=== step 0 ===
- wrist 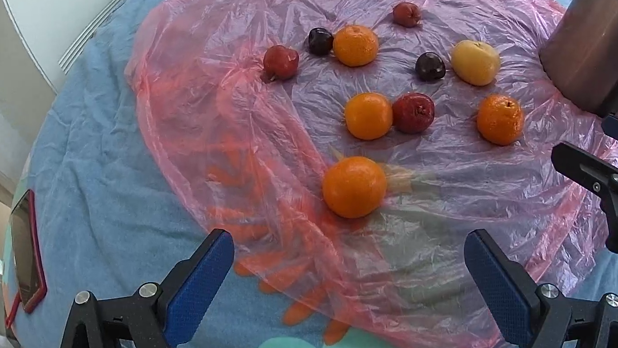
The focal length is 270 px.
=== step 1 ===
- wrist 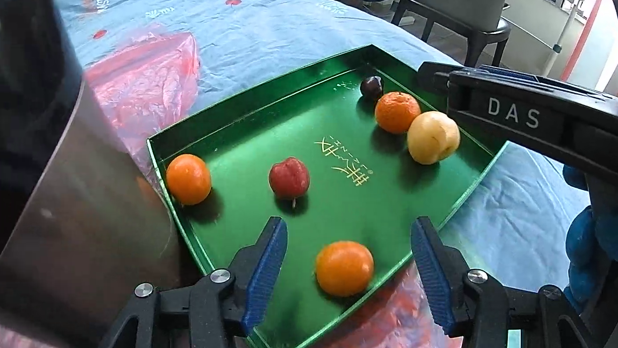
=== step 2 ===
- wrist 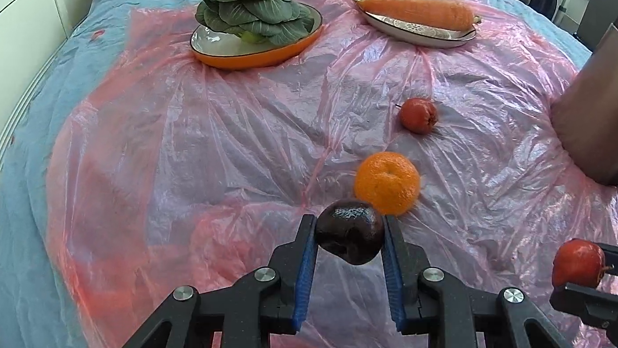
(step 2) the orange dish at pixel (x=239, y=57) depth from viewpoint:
25.4 centimeters
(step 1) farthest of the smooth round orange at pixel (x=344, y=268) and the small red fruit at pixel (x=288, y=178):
the small red fruit
